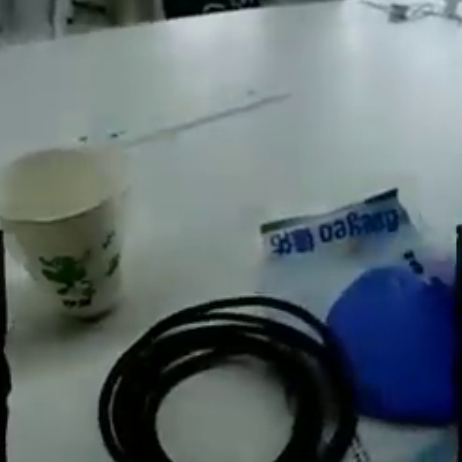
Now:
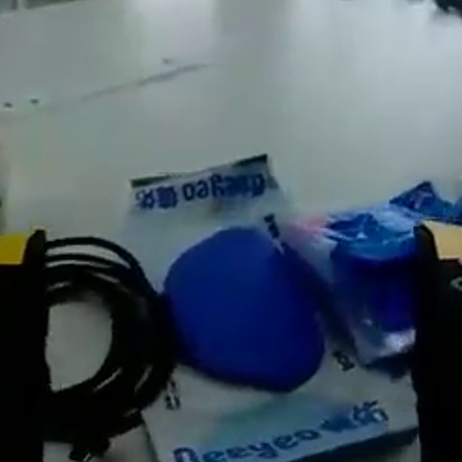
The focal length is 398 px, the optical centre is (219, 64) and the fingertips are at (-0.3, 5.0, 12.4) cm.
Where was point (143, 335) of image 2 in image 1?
[320, 395]
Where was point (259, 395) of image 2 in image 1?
[429, 433]
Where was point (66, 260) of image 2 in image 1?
[208, 321]
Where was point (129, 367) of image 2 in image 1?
[304, 430]
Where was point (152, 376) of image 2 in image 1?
[338, 435]
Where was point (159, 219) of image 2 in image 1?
[299, 264]
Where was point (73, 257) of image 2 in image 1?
[216, 317]
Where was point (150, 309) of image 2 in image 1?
[320, 364]
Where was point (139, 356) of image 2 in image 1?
[318, 417]
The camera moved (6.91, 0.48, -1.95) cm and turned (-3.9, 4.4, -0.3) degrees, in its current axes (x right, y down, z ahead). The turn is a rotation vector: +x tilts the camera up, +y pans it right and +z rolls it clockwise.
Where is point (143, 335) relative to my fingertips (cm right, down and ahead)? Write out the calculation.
Same point in image 1: (320, 395)
Lens distortion: too large to triangulate
Depth by eye ≈ 15.3 cm
Right of the camera ≈ -3.6 cm
Down from the camera ≈ 12.8 cm
From the fingertips = (right, down, depth) − fingertips = (-3.6, 12.8, 15.3) − (-0.3, 5.0, 12.4) = (-3.3, 7.8, 2.9) cm
If I closed now, would that point be between the fingertips? no
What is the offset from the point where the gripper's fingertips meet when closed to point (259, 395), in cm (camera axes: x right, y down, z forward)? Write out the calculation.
Same point in image 1: (429, 433)
Lens distortion: too large to triangulate
Depth by eye ≈ 13.1 cm
Right of the camera ≈ 1.8 cm
Down from the camera ≈ 14.8 cm
From the fingertips = (right, down, depth) − fingertips = (1.8, 14.8, 13.1) − (-0.3, 5.0, 12.4) = (2.1, 9.8, 0.7) cm
If I closed now, would that point be between the fingertips? no
